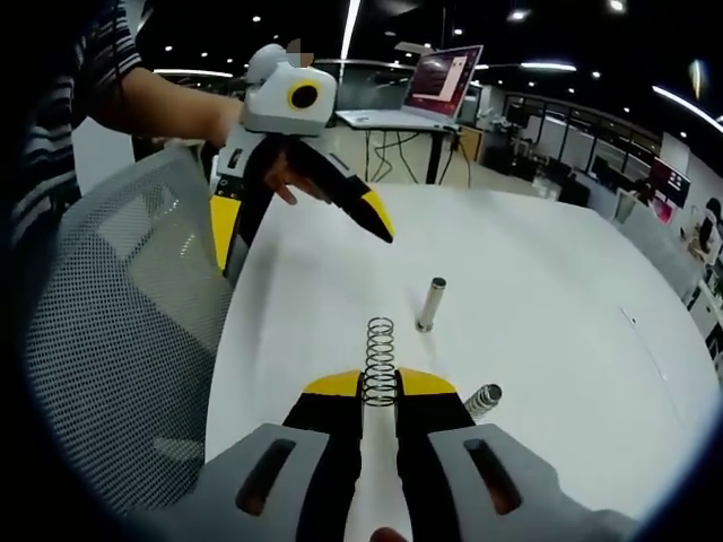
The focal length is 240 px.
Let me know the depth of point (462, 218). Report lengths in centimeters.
Its depth is about 41.9 centimeters.
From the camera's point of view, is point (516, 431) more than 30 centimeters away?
Nope
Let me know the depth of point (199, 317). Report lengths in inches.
Depth: 7.6 inches.
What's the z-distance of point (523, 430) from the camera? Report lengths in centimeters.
13.0 centimeters.
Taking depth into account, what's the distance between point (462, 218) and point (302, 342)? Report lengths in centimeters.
I get 35.8 centimeters.
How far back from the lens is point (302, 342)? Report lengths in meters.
The camera is 0.195 meters from point (302, 342).
